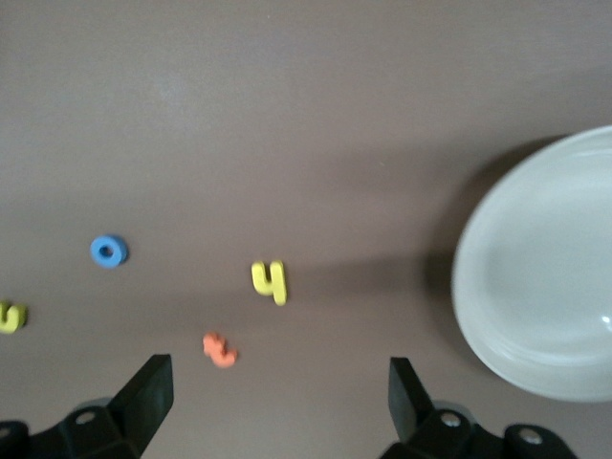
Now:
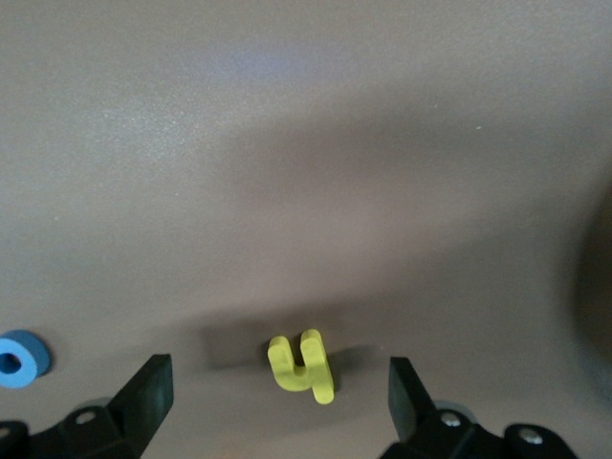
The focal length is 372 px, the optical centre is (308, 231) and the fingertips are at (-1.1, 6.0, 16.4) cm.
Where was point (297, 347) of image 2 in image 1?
[268, 268]
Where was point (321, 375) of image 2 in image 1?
[280, 287]
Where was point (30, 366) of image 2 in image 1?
[118, 254]
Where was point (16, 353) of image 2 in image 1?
[111, 245]
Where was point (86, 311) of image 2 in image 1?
[153, 229]
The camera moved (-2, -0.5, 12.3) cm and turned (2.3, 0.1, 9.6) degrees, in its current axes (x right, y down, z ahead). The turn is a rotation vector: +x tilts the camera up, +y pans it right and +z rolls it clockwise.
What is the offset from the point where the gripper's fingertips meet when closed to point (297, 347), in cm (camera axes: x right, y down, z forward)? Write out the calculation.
Same point in image 1: (268, 268)
Lens distortion: small
Corrected for the turn = (268, 268) rotated by (-2.3, -0.1, -9.6) degrees = (275, 289)
Shift in y = 289 - 347 = -58 px
Pixels from centre = 289 - 231 = 58 px
Depth = (focal length * move down - pixels from centre * move ahead) / shift = (372 * (-0.5) - 58 * 12.3) / (-58) = (-186 - 713.4) / (-58) = -899.4 / (-58) = 15.5 cm
Right of the camera = (x - centre x) * depth / focal length = (297 - 308) * 15.5 / 372 = -0.5 cm
Down from the camera = (y - centre y) * depth / focal length = (347 - 231) * 15.5 / 372 = 4.8 cm
From the fingertips = (right, down, depth) - fingertips = (-0.5, 4.8, 15.5) - (-1.1, 6.0, 16.4) = (0.6, -1.2, -0.9) cm
Between the fingers? maybe
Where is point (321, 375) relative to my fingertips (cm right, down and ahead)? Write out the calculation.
Same point in image 1: (280, 287)
Lens distortion: small
Corrected for the turn = (280, 287) rotated by (-2.3, -0.1, -9.6) degrees = (290, 306)
Shift in y = 306 - 375 = -69 px
Pixels from centre = 306 - 231 = 75 px
Depth = (focal length * move down - pixels from centre * move ahead) / shift = (372 * (-0.5) - 75 * 12.3) / (-69) = (-186 - 922.5) / (-69) = -1108.5 / (-69) = 16.1 cm
Right of the camera = (x - centre x) * depth / focal length = (321 - 308) * 16.1 / 372 = 0.6 cm
Down from the camera = (y - centre y) * depth / focal length = (375 - 231) * 16.1 / 372 = 6.2 cm
From the fingertips = (right, down, depth) - fingertips = (0.6, 6.2, 16.1) - (-1.1, 6.0, 16.4) = (1.7, 0.2, -0.3) cm
Between the fingers? yes
